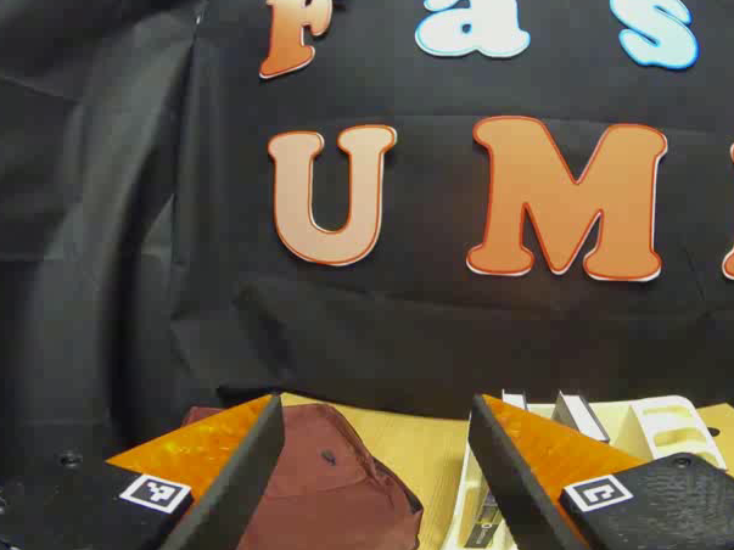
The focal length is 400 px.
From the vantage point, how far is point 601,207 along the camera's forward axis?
1.556 ft

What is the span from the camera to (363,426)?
0.625 meters

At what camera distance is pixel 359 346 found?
67.5 centimetres

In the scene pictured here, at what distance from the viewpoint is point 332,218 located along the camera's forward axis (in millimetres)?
654

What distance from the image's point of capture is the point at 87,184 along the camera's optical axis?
0.620 m

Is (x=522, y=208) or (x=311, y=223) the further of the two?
(x=311, y=223)

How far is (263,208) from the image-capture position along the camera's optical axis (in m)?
0.708

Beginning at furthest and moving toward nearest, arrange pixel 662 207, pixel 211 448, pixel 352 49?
pixel 352 49, pixel 662 207, pixel 211 448

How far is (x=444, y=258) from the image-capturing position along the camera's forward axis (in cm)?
58.6

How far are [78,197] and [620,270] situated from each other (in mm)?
962

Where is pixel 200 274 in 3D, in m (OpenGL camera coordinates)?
(-0.351, -0.007, -0.771)

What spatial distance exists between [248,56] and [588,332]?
86.9 centimetres

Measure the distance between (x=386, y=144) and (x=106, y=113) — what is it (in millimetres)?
616

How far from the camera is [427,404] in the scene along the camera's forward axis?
0.641 metres

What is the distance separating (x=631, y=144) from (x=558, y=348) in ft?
1.198

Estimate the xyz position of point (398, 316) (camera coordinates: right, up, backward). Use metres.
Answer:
(0.051, -0.079, -0.634)

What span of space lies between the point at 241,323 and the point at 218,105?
53.1 cm

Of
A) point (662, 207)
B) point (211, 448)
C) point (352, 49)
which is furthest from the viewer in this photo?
point (352, 49)

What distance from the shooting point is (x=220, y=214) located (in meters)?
0.757

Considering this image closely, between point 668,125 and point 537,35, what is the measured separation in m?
0.263

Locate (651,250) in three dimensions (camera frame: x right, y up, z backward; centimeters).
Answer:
(41.3, 2.4, -45.7)

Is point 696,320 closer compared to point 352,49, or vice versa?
point 696,320

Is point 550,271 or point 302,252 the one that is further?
point 302,252
